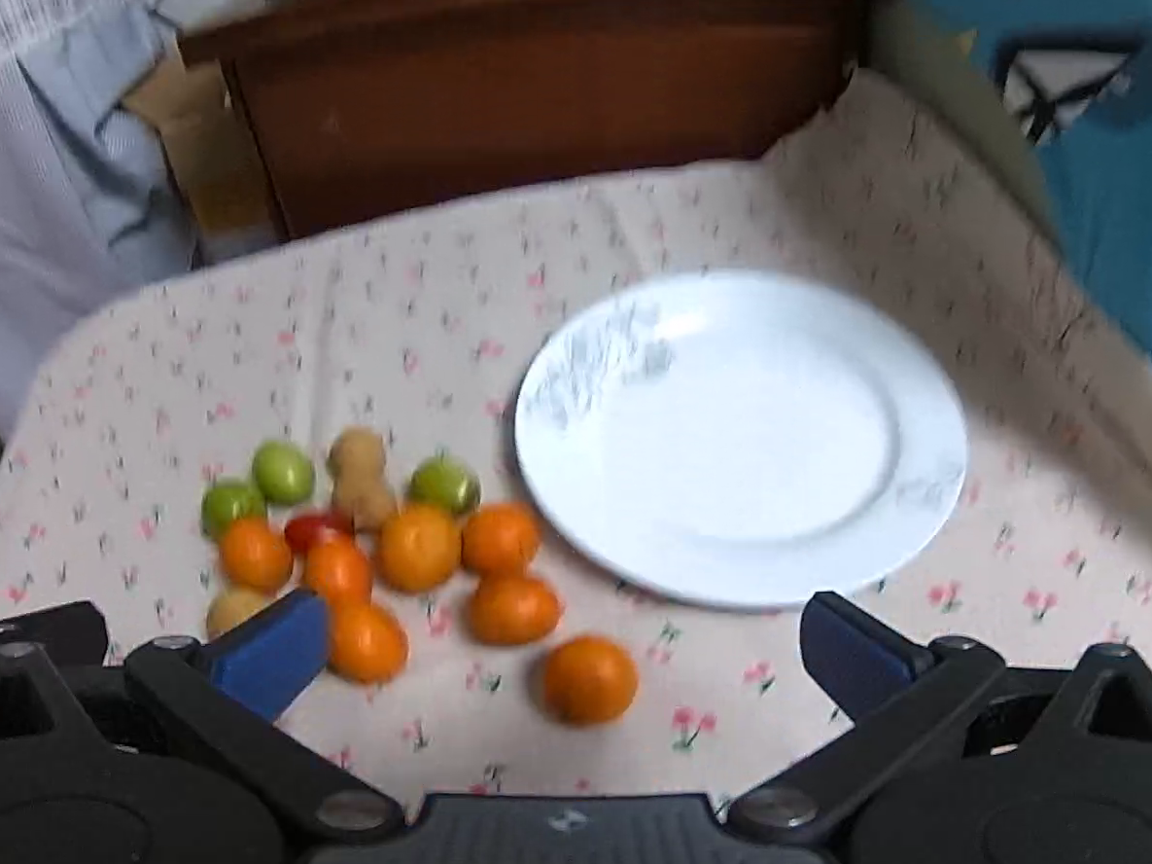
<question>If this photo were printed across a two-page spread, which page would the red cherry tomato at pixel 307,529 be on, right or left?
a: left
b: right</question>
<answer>a</answer>
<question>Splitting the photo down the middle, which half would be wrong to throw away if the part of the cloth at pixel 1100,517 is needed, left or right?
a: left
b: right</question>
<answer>b</answer>
